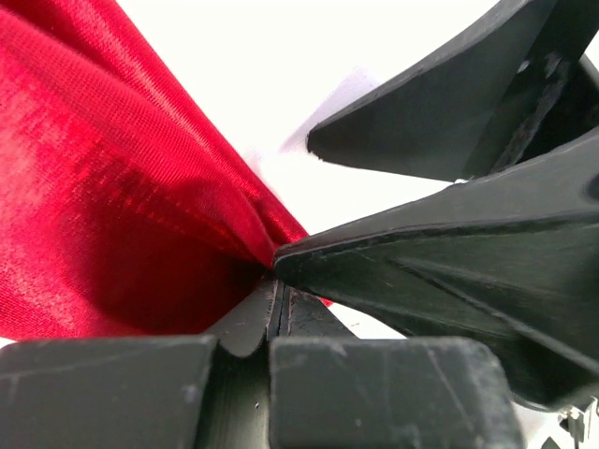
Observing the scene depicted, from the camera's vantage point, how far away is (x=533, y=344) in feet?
0.281

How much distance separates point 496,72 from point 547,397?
93mm

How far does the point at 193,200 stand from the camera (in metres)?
0.115

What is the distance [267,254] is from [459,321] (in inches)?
2.69

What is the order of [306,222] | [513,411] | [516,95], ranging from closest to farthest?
[513,411] → [516,95] → [306,222]

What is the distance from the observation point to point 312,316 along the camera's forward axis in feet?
0.293

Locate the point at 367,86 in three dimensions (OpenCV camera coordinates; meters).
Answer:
(0.027, -0.059, 0.151)

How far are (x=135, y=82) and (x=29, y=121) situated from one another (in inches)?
1.05

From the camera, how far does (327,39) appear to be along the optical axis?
133 mm

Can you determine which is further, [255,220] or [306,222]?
[306,222]

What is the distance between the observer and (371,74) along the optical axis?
150 mm

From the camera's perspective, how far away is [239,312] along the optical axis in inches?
3.65

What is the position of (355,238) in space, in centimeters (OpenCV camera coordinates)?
(1.3, 0.2, 8.8)

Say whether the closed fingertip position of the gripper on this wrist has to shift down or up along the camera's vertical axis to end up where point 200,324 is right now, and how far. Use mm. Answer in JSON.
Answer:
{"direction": "down", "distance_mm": 19}

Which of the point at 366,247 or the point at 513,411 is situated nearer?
the point at 513,411

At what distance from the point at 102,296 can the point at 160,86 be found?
66mm

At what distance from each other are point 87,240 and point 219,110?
5.8 cm

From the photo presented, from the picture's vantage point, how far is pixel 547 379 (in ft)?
0.290

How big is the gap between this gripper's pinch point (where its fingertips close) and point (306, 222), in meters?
0.024

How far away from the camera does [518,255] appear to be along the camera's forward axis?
0.066m

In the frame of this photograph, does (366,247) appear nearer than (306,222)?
Yes

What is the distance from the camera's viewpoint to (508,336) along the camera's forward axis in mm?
85

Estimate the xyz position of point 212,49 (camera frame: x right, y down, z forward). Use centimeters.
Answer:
(-2.8, -5.7, 11.4)

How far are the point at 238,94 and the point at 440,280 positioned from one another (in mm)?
89

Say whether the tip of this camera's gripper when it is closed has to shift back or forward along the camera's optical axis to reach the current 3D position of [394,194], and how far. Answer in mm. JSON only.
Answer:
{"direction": "forward", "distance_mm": 35}

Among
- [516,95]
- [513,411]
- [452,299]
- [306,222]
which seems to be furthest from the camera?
[306,222]

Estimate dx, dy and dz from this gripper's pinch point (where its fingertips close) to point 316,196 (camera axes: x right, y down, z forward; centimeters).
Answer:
(1.2, -3.0, 1.0)
